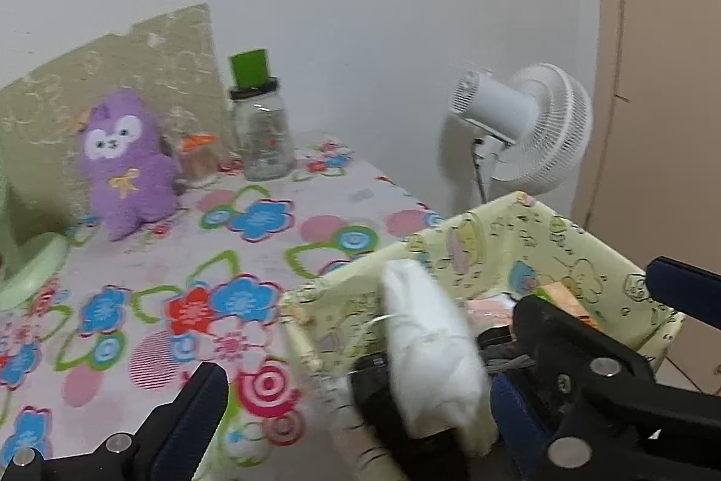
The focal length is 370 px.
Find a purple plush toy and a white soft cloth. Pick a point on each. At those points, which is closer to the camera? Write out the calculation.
Purple plush toy: at (126, 167), depth ≈ 42.1 cm
White soft cloth: at (438, 374), depth ≈ 12.5 cm
Depths: 12.5 < 42.1
Closer: white soft cloth
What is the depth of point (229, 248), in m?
0.399
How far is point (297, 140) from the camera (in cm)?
62.7
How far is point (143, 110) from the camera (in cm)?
44.9
